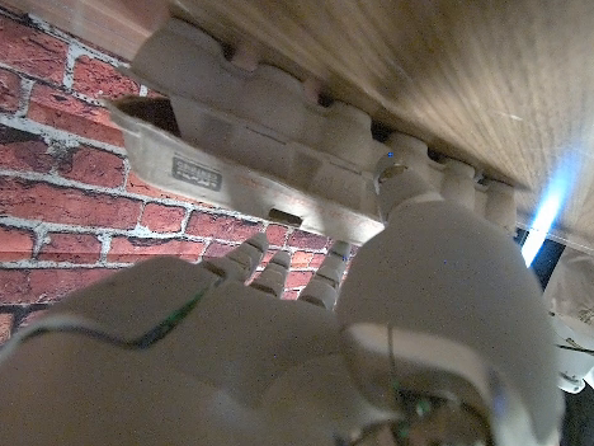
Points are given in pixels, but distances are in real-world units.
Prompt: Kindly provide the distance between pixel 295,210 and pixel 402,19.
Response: ~4.0 inches

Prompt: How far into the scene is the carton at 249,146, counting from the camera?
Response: The camera is 5.7 inches from the carton at 249,146.

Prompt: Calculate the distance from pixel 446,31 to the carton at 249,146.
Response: They're about 3.9 inches apart.

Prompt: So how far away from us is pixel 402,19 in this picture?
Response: About 2.8 inches.

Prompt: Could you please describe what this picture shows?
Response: A pale robotic hand is reaching toward an egg carton by a wood-grain surface, with a red brick-patterned surface behind it.

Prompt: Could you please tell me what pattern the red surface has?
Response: It has a brick pattern with pale mortar lines.

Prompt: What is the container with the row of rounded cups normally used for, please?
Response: It is normally used for holding and protecting eggs.

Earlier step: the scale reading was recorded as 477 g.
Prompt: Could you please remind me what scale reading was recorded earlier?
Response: The recorded scale reading was 477 g.

